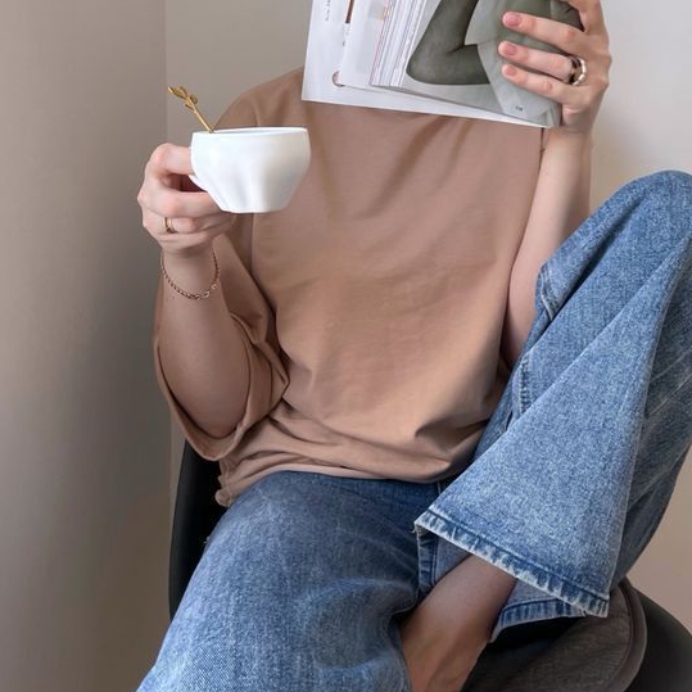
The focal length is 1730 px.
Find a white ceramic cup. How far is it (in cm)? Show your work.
Pixel: (250, 166)
Opposite edges: (191, 168), (308, 163)
Apparent span = √((308 - 191)² + (168 - 163)²) = 117 px
True span ≈ 8.1 cm
Depth = focal length × true span / apparent span = 1730 × 8.1 / 117 = 119.8 cm
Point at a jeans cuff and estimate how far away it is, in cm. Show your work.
Pixel: (512, 562)
Opposite edges: (420, 516), (607, 611)
Apparent span = √((607 - 420)² + (611 - 516)²) = 210 px
True span ≈ 15.0 cm
Depth = focal length × true span / apparent span = 1730 × 15.0 / 210 = 123.6 cm
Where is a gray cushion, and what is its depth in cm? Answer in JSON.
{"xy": [542, 681], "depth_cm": 135.0}
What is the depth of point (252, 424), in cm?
145.5
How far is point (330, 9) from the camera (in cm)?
142.0
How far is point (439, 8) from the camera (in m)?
1.360
